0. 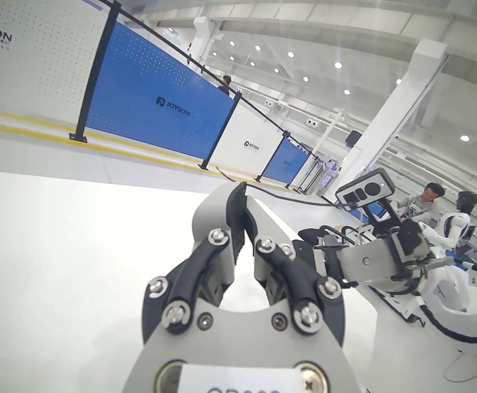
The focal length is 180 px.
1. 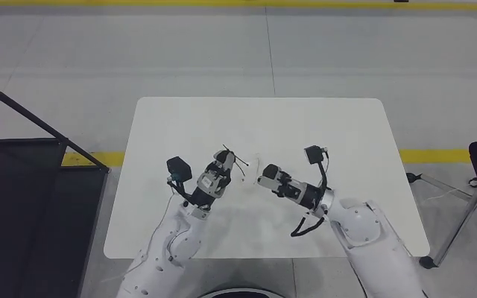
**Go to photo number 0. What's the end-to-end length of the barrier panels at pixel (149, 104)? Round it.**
Around 1.5 m

